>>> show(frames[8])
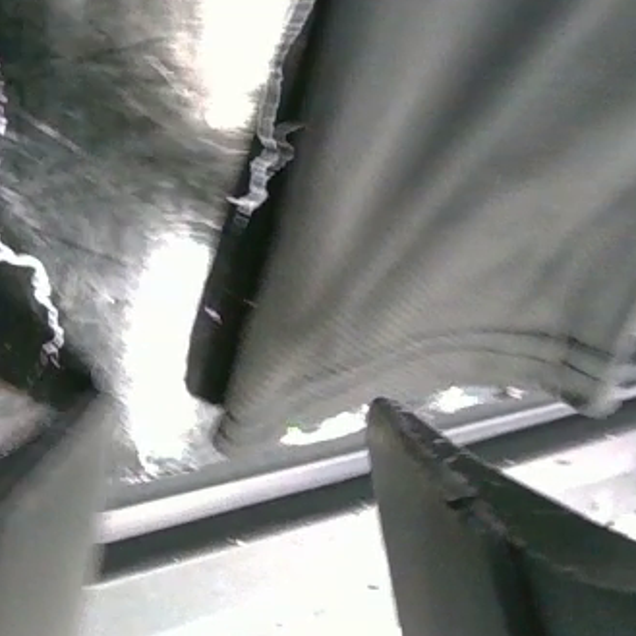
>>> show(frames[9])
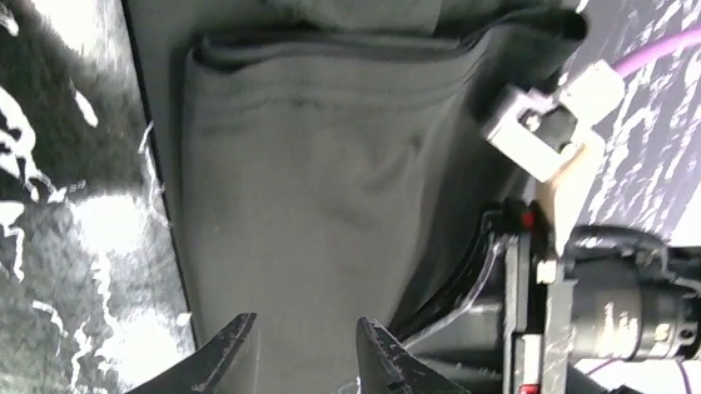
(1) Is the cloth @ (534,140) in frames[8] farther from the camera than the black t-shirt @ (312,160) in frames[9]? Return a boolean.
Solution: false
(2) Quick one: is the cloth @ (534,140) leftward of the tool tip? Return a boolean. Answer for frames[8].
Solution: false
